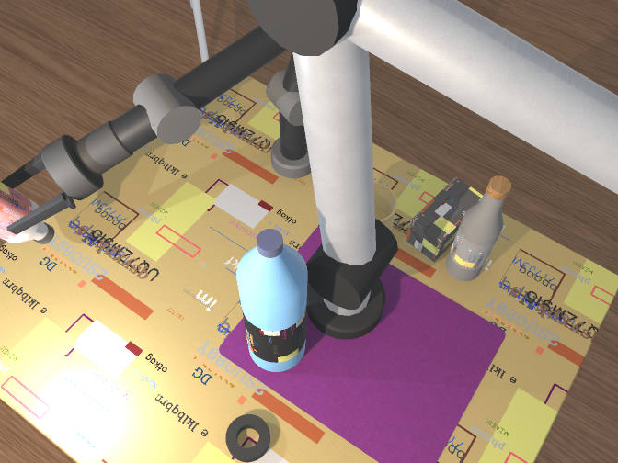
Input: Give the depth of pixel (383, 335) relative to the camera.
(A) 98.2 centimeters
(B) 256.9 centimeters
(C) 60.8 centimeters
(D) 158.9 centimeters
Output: A
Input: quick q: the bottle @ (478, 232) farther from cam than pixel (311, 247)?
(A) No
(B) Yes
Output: A
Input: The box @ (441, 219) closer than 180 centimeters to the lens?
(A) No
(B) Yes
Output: B
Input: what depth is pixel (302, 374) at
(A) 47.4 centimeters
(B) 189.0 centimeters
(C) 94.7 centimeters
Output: C
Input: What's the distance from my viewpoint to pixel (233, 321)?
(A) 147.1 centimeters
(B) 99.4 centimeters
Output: B
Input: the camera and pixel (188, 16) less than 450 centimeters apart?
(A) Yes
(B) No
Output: A
